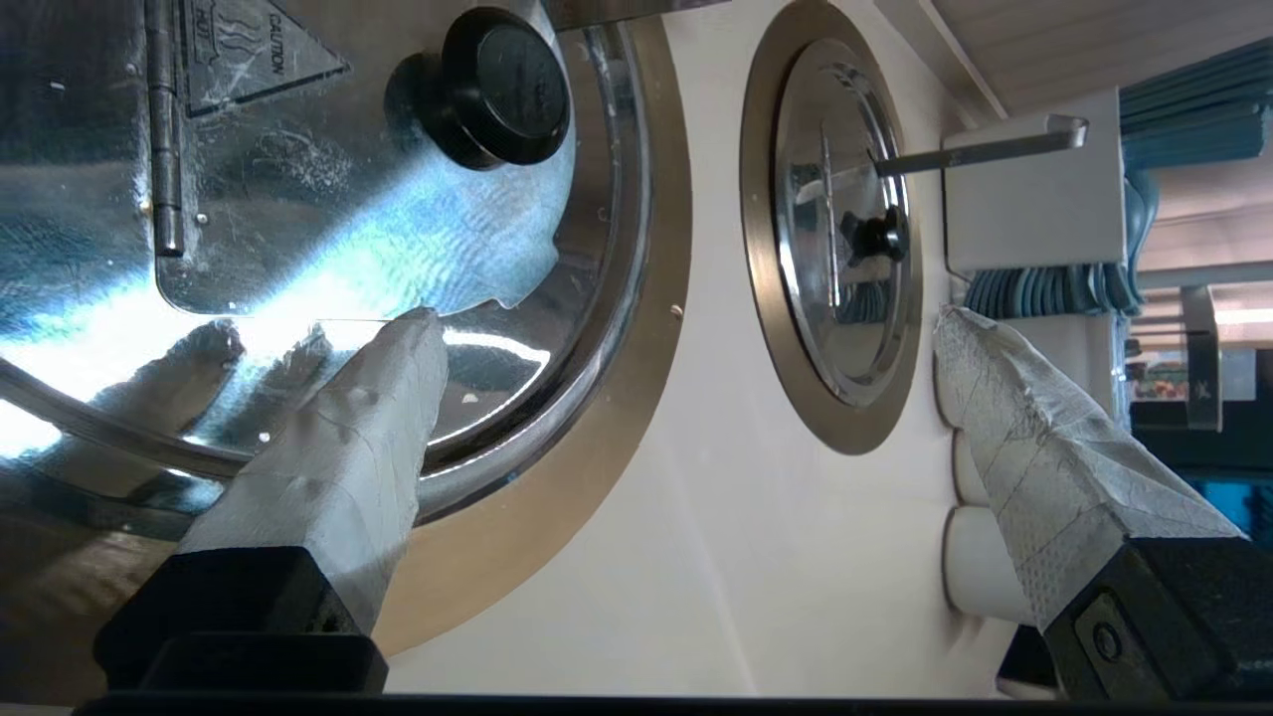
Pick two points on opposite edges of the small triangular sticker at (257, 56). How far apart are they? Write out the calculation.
True span ≈ 3.5 cm
Endpoints: (187, 59), (334, 54)
Apparent span = √((334 - 187)² + (59 - 54)²) = 147 px
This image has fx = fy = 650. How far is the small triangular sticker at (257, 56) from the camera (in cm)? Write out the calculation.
Distance from the camera = focal length · true span / apparent span = 650 · 3.5 / 147 = 15.5 cm
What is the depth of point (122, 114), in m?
0.131
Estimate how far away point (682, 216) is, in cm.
28.2
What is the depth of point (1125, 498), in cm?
8.2
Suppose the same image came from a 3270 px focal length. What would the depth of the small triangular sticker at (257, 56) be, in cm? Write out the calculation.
Distance from the camera = focal length · true span / apparent span = 3270 · 3.5 / 147 = 77.9 cm
